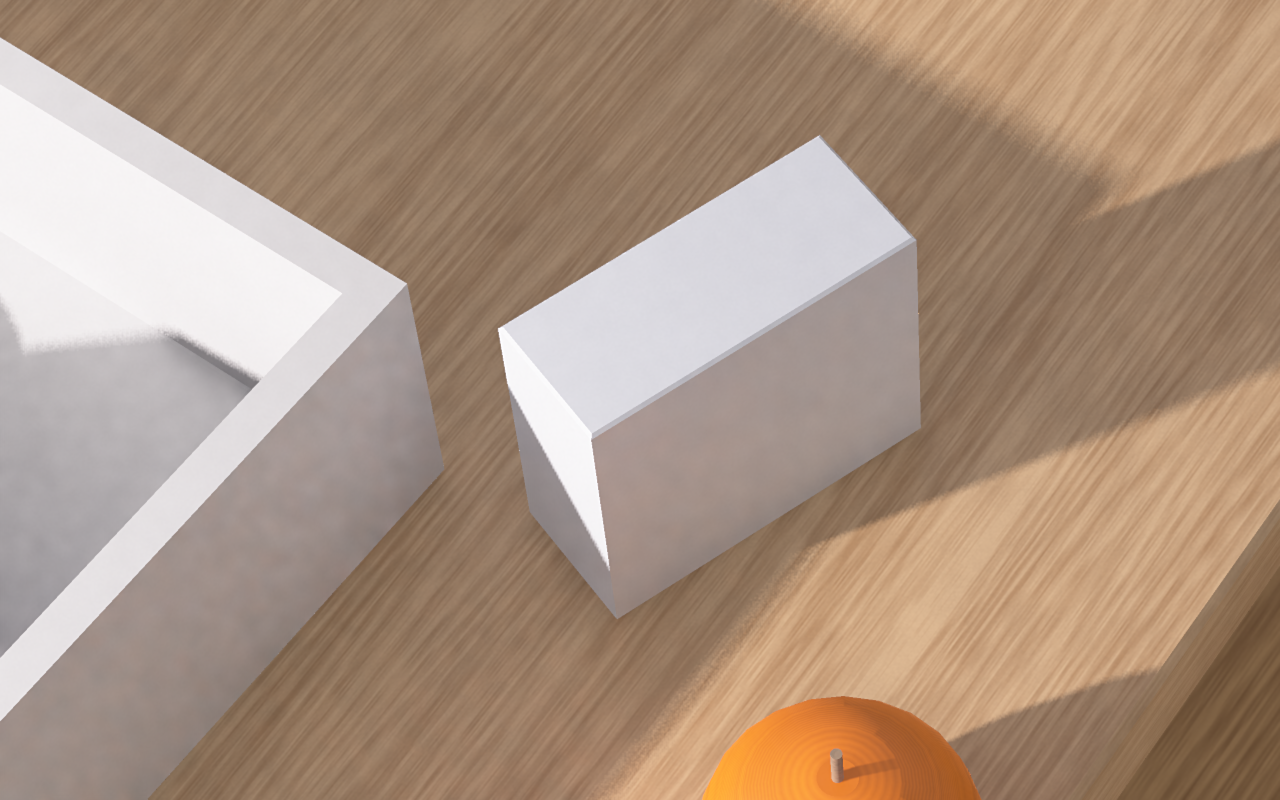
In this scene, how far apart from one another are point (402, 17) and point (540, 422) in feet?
0.56

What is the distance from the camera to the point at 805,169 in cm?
90.6

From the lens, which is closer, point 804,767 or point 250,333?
point 804,767

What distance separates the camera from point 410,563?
0.95 meters

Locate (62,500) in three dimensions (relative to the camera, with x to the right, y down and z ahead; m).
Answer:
(-0.133, 0.023, 0.959)

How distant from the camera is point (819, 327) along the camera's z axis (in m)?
0.90

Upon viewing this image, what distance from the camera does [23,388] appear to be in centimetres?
97.7

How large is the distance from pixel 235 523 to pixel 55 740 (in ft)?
0.20

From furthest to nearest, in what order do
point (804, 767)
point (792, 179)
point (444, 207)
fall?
point (444, 207) > point (792, 179) > point (804, 767)

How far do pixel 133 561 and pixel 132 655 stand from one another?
25 millimetres

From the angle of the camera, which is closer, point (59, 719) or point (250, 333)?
point (59, 719)

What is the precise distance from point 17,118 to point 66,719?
0.500 feet

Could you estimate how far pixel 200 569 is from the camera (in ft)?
2.90

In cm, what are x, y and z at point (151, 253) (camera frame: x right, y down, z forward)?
(-11.2, -3.4, 95.1)

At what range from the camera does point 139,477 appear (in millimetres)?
961

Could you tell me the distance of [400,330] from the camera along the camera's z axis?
2.973 feet

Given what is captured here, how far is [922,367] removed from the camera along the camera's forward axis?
0.97 m
